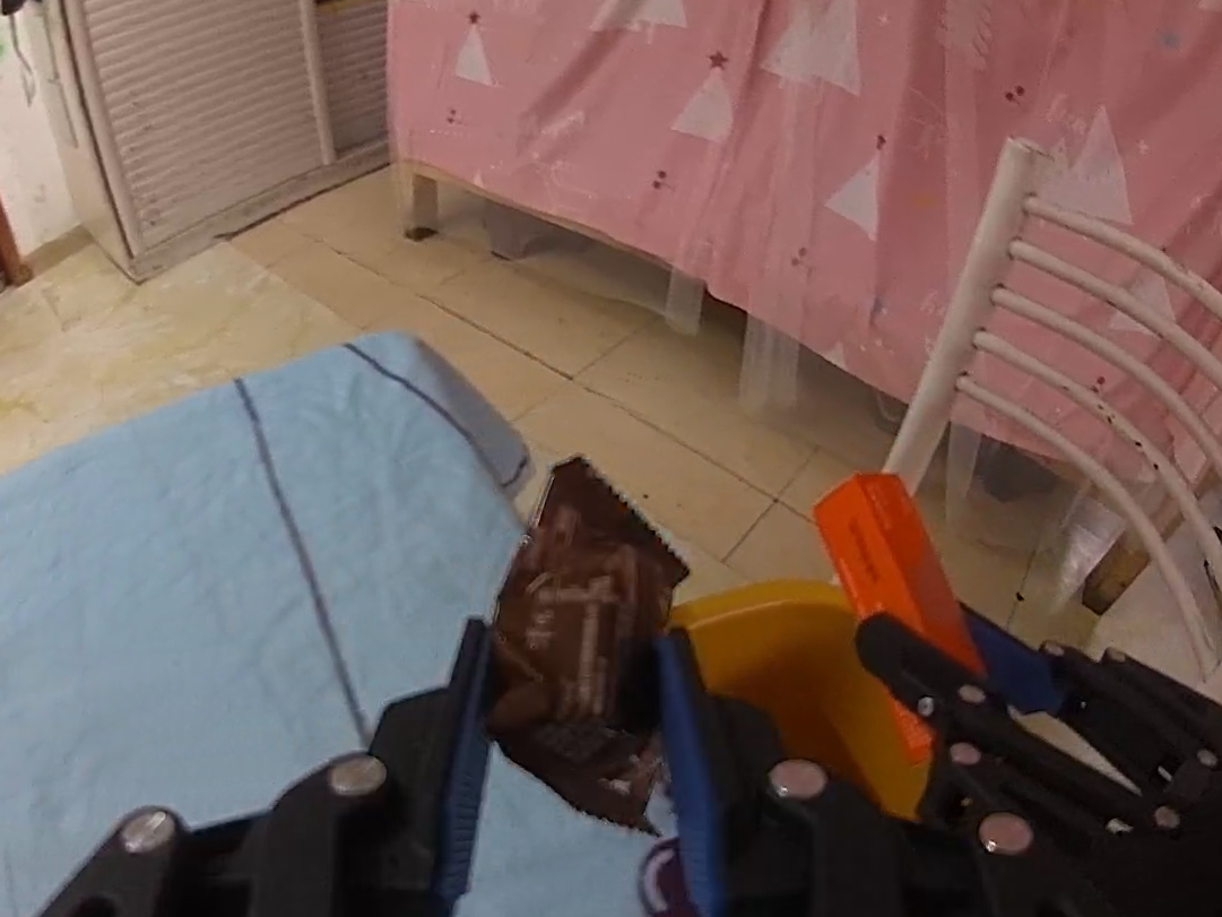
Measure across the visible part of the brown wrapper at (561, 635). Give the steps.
Physical size ≈ 2.8 cm
Endpoints: (493, 625), (655, 650)
Size in the image = √((655 - 493)² + (650 - 625)²) = 164 px
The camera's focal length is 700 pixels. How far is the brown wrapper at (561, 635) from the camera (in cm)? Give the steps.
Depth = focal length × physical size / size in the image = 700 × 2.8 / 164 = 12.0 cm
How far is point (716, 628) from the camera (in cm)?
35.6
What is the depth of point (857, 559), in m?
0.203
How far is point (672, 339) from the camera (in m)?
1.567
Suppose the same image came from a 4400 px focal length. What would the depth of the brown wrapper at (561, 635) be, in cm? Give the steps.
Depth = focal length × physical size / size in the image = 4400 × 2.8 / 164 = 75.1 cm
